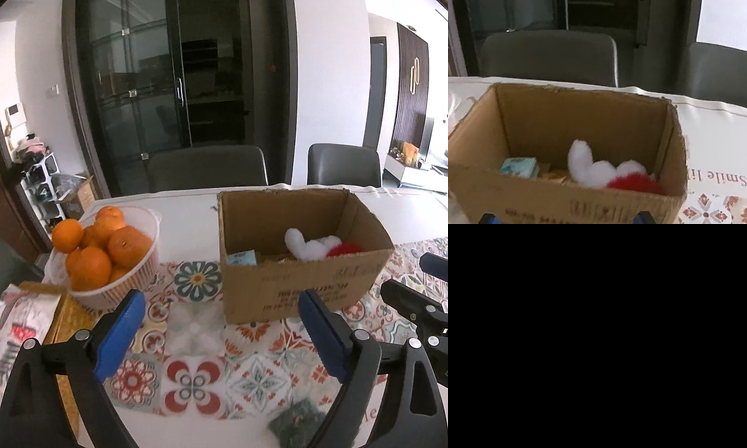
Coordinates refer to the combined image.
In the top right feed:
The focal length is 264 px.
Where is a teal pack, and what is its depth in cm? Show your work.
Pixel: (518, 166)
Edges: (501, 167), (539, 167)
Size in pixels = 539 - 501 = 38 px
Actual size: about 5.7 cm
Distance from the camera = focal length * actual size / size in pixels = 264 * 5.7 / 38 = 39.6 cm
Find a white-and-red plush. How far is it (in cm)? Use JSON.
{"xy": [604, 173], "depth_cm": 31.5}
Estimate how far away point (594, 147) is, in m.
0.366
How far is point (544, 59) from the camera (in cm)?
64.4
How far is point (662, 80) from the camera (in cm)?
163.1
